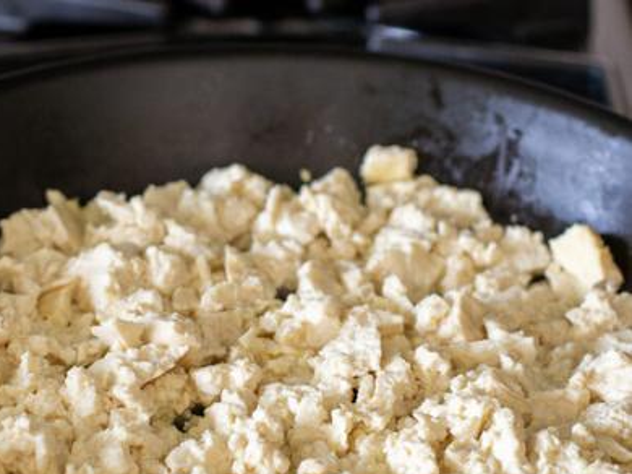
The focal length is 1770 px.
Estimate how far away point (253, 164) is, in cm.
71.1
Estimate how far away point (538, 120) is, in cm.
68.2
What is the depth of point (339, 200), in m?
0.679
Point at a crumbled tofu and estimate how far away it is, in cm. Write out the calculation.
Position in the image: (585, 258)
Edges: (558, 236), (618, 286)
Apparent span = sqrt((618 - 558)^2 + (286 - 236)^2) = 78 px
Physical span ≈ 2.9 cm
Depth = focal length * physical span / apparent span = 1770 * 2.9 / 78 = 65.8 cm
